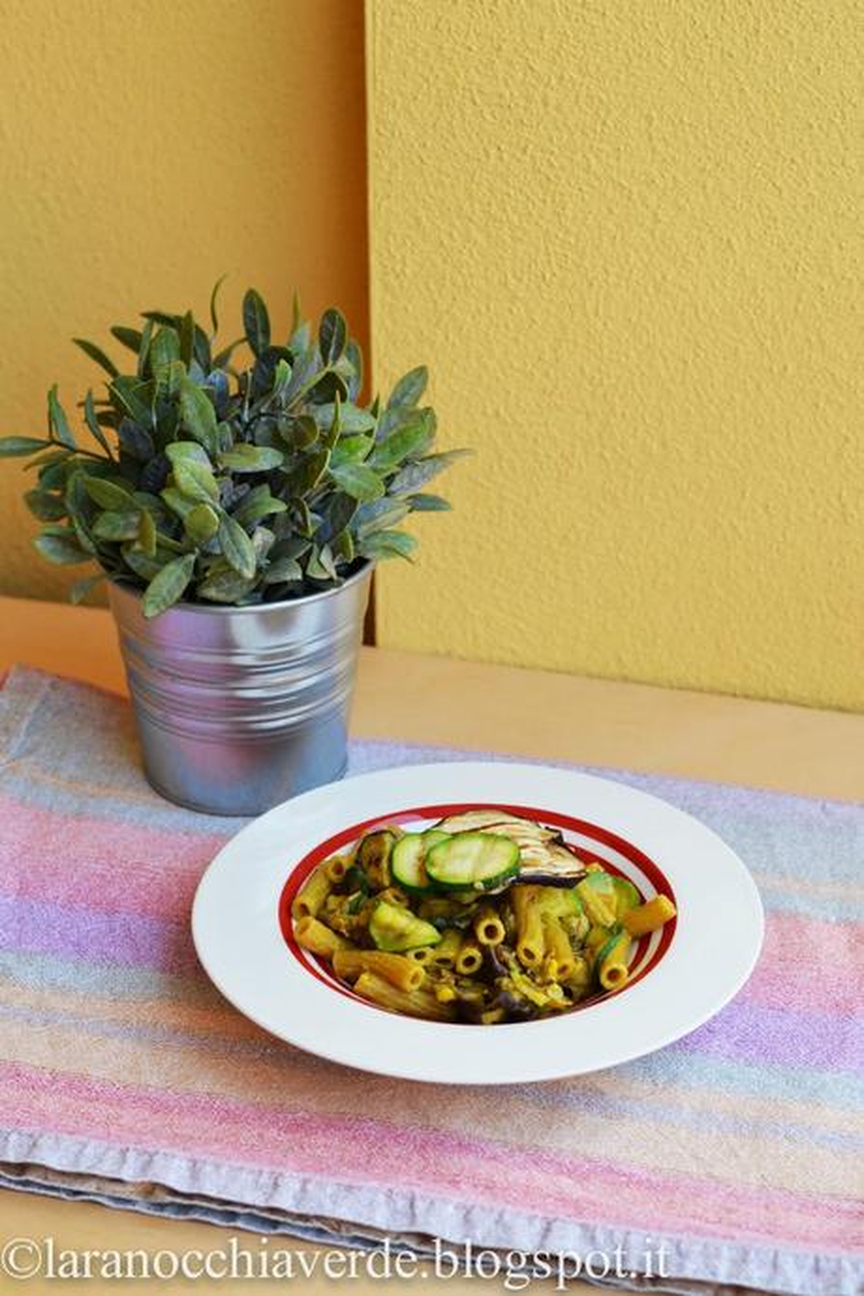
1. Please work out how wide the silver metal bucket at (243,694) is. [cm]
12.4 centimetres
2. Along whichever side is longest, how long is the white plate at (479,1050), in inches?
10.8 inches
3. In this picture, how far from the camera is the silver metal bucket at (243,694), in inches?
54.4 inches
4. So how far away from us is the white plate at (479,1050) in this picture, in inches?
46.6 inches
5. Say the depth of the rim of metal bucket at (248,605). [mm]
1356 millimetres
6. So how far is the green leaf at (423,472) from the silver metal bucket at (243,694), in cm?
15.3 centimetres
